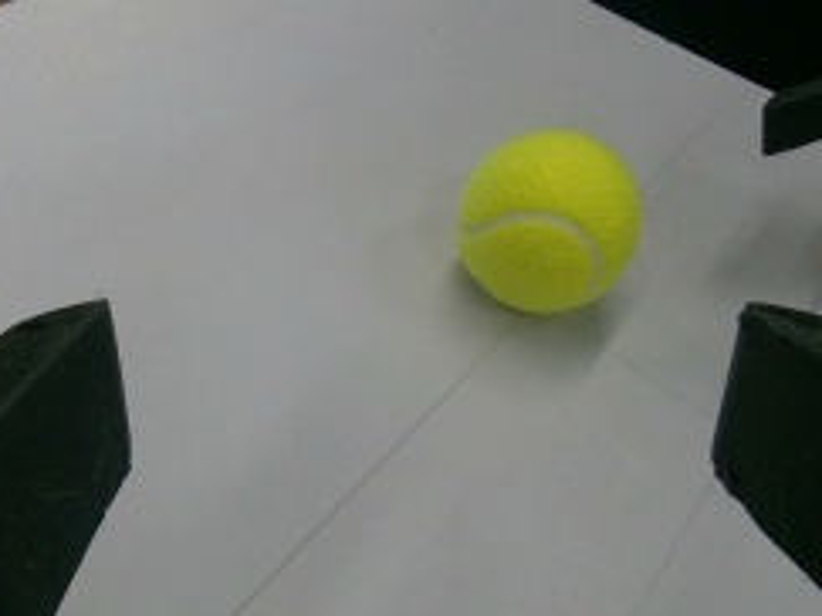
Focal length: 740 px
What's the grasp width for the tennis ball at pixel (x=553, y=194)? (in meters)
It's about 0.061 meters across.
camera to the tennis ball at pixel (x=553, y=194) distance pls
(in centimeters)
It's about 24.5 centimeters away.
